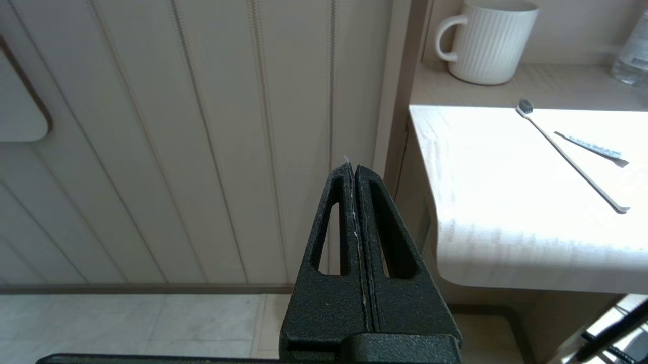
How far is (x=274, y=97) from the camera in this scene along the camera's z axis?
559mm

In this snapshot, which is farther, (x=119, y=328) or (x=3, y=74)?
(x=119, y=328)

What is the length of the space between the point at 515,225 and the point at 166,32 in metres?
0.53

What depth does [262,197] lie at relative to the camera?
0.72m

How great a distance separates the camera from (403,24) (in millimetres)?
453

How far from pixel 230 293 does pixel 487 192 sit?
86.5cm

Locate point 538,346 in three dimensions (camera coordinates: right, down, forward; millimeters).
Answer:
(550, 415, 834)

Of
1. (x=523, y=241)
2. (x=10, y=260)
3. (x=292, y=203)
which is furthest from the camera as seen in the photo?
(x=10, y=260)

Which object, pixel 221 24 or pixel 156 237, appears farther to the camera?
pixel 156 237

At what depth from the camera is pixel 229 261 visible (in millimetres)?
900

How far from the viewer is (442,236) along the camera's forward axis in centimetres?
33.4

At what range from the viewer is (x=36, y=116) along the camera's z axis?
22.88 inches

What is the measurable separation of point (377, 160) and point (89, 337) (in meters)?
0.97

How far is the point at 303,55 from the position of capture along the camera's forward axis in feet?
1.67

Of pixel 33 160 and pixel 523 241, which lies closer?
pixel 523 241

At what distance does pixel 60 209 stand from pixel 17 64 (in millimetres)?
375

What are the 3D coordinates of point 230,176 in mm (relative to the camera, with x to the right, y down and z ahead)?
(-197, -20, 682)

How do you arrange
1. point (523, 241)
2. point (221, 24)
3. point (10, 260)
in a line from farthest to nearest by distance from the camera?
point (10, 260) > point (221, 24) > point (523, 241)

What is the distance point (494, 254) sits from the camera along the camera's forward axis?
1.080ft

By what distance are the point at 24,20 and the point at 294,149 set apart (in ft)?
1.49

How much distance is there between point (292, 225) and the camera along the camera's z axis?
78.8cm

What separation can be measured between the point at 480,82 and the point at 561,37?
6.97 inches

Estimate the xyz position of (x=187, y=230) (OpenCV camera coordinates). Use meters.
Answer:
(-0.344, 0.110, 0.811)
